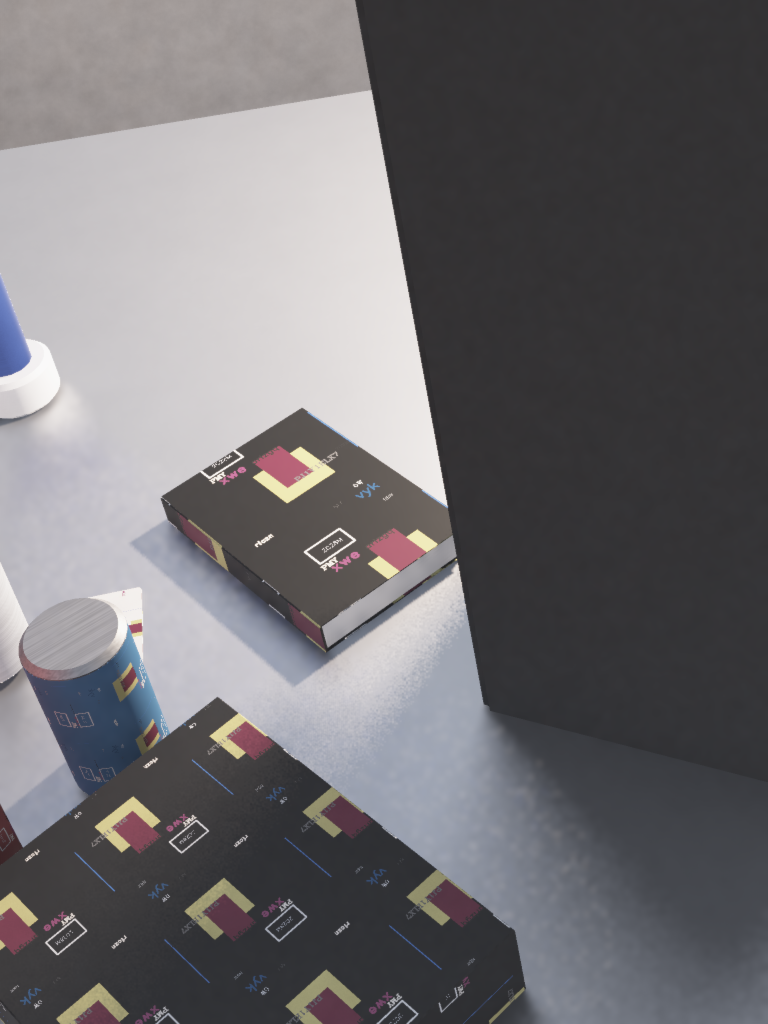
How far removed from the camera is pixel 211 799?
3.069 ft

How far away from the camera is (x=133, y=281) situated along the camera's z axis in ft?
4.791

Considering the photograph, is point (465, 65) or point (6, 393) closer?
point (465, 65)

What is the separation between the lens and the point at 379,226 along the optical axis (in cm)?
146.2

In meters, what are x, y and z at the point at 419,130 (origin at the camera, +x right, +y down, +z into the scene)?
(0.016, -0.174, 0.743)

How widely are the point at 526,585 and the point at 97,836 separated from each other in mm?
283

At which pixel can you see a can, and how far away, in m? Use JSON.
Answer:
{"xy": [92, 688], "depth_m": 0.949}

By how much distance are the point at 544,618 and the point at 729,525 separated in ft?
0.497

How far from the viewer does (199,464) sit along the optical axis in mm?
1254

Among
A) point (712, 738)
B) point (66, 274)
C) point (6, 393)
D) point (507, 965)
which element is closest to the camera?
point (507, 965)

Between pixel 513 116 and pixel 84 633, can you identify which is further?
pixel 84 633

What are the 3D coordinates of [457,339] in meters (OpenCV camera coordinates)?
(0.037, -0.087, 0.821)

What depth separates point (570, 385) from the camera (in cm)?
80.9

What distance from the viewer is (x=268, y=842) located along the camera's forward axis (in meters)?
0.907

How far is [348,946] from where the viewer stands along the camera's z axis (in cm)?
84.9

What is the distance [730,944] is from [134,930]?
32.1 centimetres

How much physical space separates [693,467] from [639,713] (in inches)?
8.16

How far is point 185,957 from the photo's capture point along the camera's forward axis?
86.0cm
